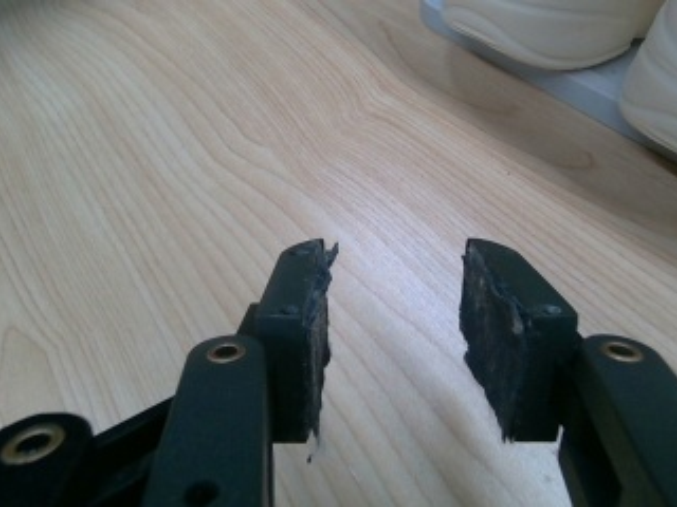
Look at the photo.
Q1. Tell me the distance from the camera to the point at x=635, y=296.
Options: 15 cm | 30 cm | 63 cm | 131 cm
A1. 15 cm

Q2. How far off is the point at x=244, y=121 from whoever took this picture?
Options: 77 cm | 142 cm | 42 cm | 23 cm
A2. 23 cm

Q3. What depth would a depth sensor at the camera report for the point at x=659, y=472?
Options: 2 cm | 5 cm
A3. 5 cm

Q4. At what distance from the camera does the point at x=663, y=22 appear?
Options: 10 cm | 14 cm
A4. 14 cm

